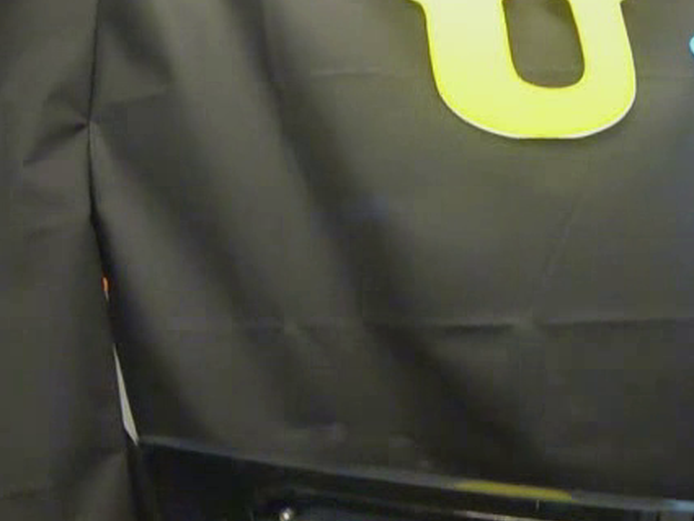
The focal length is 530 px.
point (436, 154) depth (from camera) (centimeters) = 70.0
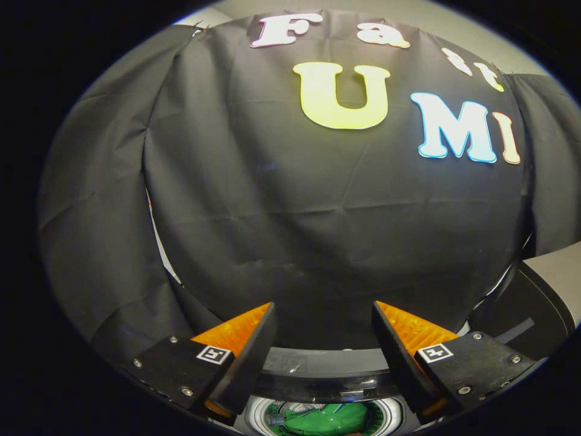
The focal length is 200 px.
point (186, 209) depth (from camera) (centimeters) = 53.4
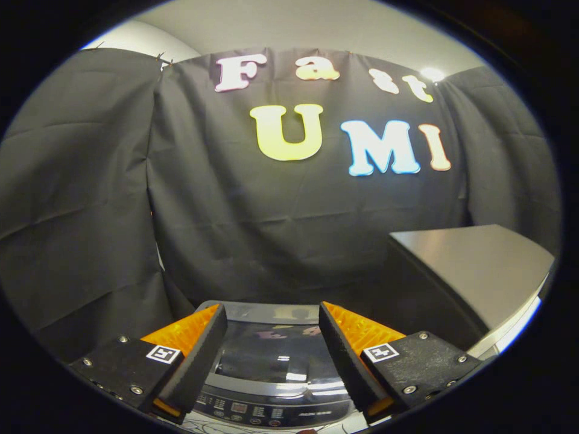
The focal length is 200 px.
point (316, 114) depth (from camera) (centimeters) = 79.6
